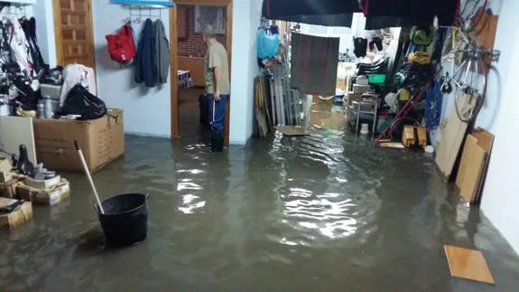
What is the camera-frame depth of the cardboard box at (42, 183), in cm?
365.6
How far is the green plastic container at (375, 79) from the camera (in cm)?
674.6
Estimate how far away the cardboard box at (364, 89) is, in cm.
698.0
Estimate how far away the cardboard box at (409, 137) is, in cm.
589.1
